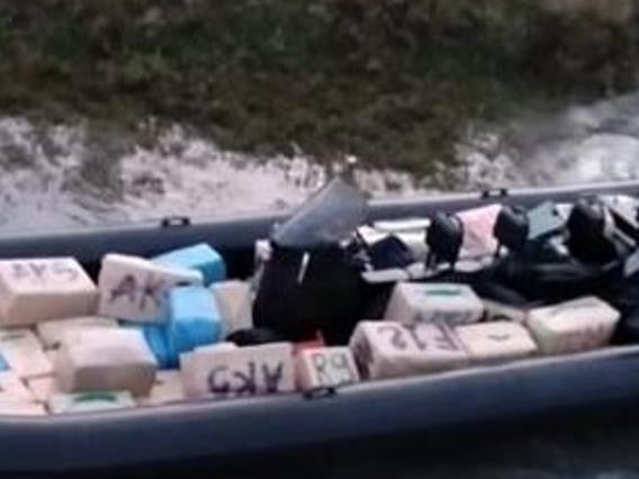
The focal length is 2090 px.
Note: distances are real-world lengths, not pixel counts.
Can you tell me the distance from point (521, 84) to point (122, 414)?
5.95 m

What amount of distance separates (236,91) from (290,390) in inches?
174

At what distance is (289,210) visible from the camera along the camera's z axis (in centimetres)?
1026

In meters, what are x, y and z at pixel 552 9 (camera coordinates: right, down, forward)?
(1.53, -1.51, 13.85)

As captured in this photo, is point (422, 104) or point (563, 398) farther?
point (422, 104)

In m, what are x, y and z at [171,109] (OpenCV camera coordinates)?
(-0.89, -0.78, 12.53)

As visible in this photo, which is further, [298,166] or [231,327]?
[298,166]

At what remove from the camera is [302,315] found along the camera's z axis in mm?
9207

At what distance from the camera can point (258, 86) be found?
12.9 m

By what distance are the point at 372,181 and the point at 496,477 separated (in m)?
3.18

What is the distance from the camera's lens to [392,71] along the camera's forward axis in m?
13.3

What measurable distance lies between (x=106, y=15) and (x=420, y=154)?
2.17 metres

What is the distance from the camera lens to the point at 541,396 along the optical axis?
9.03 meters

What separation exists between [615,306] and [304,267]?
153 centimetres

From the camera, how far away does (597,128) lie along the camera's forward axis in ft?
43.9

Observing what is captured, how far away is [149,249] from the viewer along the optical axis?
31.8 feet

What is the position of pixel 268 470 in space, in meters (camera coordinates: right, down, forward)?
(-0.21, 0.96, 8.65)

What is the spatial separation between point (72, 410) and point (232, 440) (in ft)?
2.15

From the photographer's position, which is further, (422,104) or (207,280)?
(422,104)

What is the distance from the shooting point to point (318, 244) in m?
9.08

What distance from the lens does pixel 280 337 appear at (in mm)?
9139
